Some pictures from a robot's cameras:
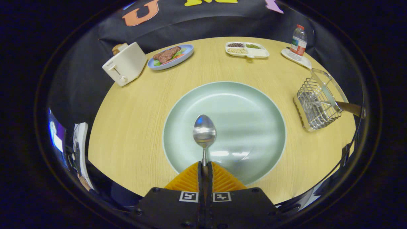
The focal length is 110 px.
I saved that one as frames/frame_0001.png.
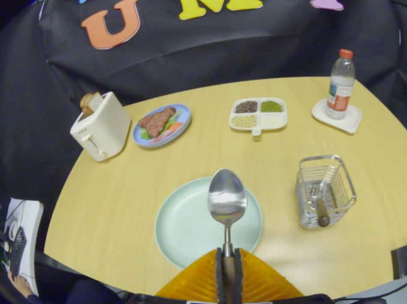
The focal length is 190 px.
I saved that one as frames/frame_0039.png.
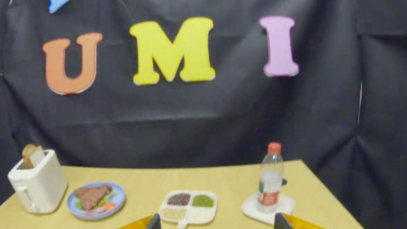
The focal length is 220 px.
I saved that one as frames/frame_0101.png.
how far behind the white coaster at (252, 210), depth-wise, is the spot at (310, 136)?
40.6 centimeters, approximately.
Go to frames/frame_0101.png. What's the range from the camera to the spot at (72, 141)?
Estimated at 92.8 centimeters.
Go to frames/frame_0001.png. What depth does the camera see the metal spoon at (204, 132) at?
About 16.7 centimeters from the camera.
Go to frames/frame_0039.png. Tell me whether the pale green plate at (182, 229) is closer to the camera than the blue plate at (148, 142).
Yes
